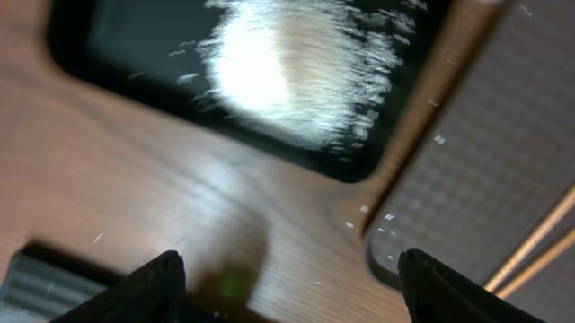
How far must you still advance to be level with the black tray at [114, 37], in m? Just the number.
0.193
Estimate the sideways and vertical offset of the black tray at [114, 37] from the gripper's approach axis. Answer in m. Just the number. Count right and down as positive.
(-0.146, -0.060)
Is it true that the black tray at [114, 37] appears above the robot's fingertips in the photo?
yes
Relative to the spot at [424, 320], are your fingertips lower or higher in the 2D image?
higher
